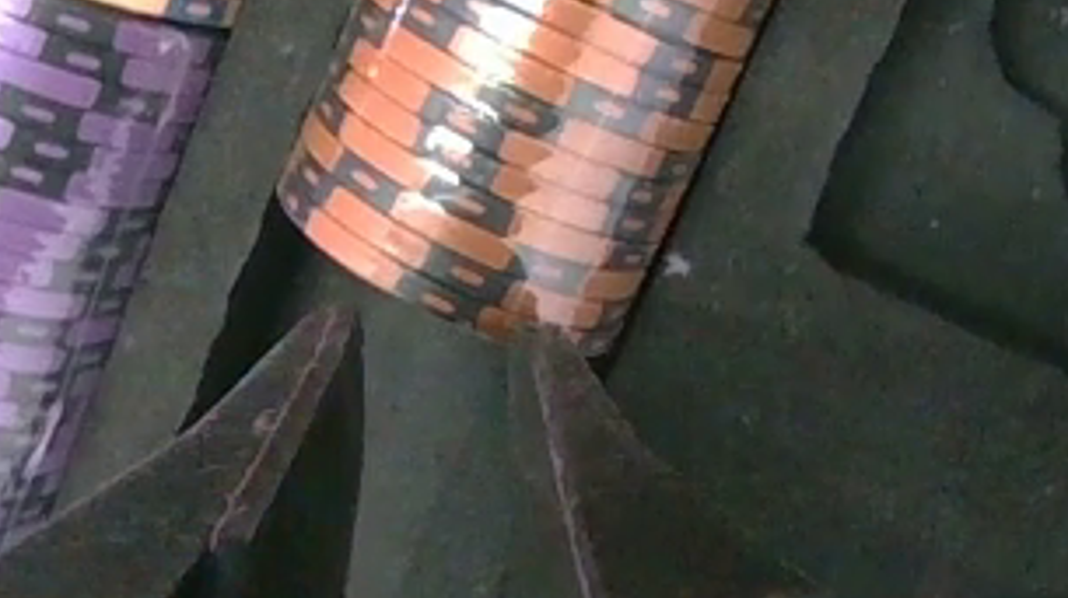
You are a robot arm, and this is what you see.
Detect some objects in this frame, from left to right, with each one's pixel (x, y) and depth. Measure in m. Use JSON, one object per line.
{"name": "orange poker chip", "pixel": [330, 131], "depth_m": 0.152}
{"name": "orange poker chip", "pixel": [355, 106], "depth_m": 0.150}
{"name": "orange poker chip", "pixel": [411, 229], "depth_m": 0.147}
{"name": "orange poker chip", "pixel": [418, 68], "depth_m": 0.146}

